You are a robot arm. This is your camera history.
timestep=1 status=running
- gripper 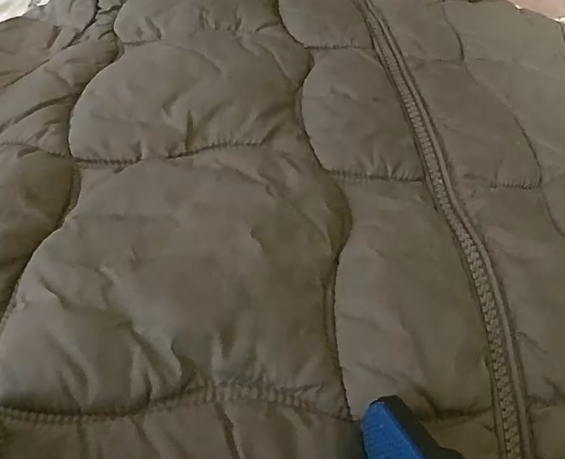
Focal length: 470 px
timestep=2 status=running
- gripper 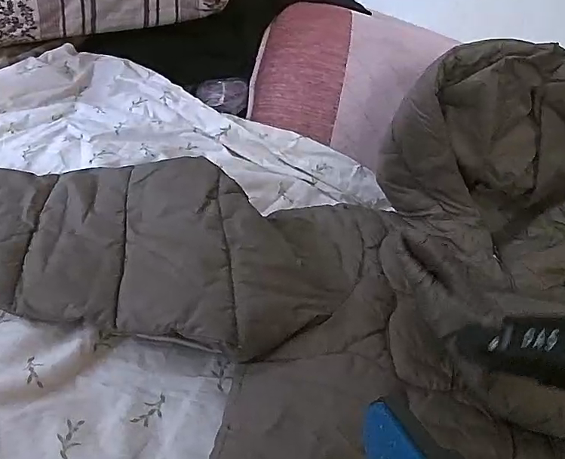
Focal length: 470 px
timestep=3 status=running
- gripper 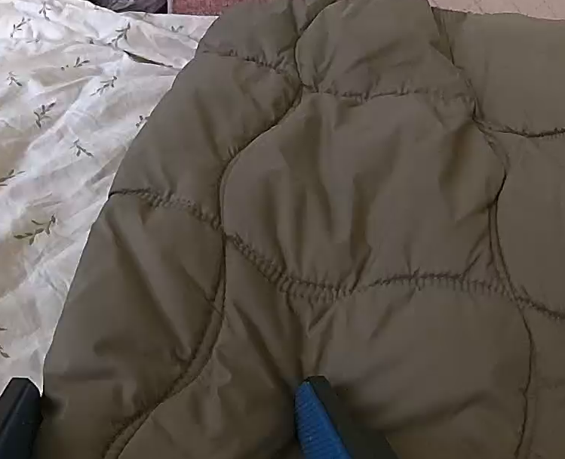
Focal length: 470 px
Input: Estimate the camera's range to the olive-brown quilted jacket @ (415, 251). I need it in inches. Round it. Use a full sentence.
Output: The z-distance from the camera to the olive-brown quilted jacket @ (415, 251) is 6 inches.
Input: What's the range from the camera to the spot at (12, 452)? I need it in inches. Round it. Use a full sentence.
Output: From the lens, the spot at (12, 452) is about 3 inches away.
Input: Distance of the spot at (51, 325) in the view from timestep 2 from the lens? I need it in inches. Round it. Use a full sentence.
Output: Along the camera's viewing axis, the spot at (51, 325) in the view from timestep 2 is 10 inches out.
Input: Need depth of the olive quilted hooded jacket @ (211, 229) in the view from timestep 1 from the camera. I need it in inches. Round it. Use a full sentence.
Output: The camera's distance to the olive quilted hooded jacket @ (211, 229) in the view from timestep 1 comes out to 6 inches.
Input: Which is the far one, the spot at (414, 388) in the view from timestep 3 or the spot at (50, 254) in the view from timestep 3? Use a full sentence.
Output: Between the spot at (414, 388) in the view from timestep 3 and the spot at (50, 254) in the view from timestep 3, the one lying at greater depth is the spot at (50, 254) in the view from timestep 3.
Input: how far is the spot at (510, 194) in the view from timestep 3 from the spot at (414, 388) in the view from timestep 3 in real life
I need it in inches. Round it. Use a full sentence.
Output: The straight-line distance between the spot at (414, 388) in the view from timestep 3 and the spot at (510, 194) in the view from timestep 3 is 3 inches.
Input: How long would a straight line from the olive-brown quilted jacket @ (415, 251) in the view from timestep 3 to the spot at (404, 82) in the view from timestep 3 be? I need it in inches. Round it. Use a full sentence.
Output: The segment joining the olive-brown quilted jacket @ (415, 251) in the view from timestep 3 and the spot at (404, 82) in the view from timestep 3 has a length of 3 inches.
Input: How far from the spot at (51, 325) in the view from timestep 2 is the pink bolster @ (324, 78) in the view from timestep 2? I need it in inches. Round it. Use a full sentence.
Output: Going straight from the pink bolster @ (324, 78) in the view from timestep 2 to the spot at (51, 325) in the view from timestep 2 covers 17 inches.
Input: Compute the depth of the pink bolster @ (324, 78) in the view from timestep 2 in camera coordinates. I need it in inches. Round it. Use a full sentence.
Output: In camera coordinates, the pink bolster @ (324, 78) in the view from timestep 2 has a depth of 21 inches.
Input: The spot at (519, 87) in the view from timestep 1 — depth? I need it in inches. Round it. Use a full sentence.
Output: Along the camera's viewing axis, the spot at (519, 87) in the view from timestep 1 is 8 inches out.
